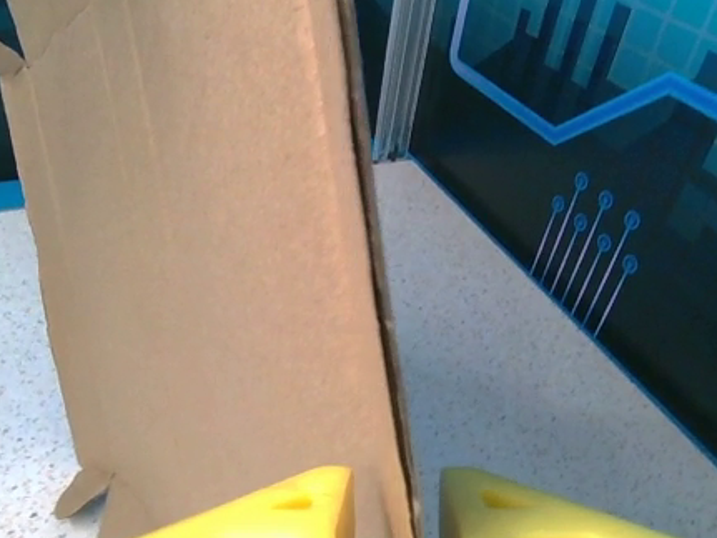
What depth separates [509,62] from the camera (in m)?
0.724

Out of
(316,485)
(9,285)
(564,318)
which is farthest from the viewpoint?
(564,318)

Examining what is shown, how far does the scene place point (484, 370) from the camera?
603 mm

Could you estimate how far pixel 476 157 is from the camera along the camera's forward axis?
2.648 feet

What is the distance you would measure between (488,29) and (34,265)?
55.1 cm

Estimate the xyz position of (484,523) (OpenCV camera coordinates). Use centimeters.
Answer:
(1.4, 2.8, 7.2)

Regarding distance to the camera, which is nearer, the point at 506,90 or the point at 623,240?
the point at 623,240

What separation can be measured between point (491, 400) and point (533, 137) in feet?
1.000

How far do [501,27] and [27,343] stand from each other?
1.902ft

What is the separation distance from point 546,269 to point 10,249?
22.11 inches

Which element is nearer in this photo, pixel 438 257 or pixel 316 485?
pixel 316 485

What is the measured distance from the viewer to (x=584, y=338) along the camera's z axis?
655 millimetres

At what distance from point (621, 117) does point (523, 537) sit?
0.602 metres

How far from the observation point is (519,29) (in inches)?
27.48

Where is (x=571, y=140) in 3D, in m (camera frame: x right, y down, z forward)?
(0.220, -0.132, 0.660)

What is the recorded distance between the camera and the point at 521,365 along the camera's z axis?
613 mm

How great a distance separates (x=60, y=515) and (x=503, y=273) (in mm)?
486

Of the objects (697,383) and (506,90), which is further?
(506,90)

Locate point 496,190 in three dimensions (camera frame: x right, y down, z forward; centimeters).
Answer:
(16.8, -9.5, 78.4)

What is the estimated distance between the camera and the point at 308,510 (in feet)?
0.254

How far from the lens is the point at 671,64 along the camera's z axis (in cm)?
54.1

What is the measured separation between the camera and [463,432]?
1.784 feet

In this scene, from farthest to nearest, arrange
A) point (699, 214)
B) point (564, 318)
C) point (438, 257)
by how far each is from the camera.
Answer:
1. point (438, 257)
2. point (564, 318)
3. point (699, 214)
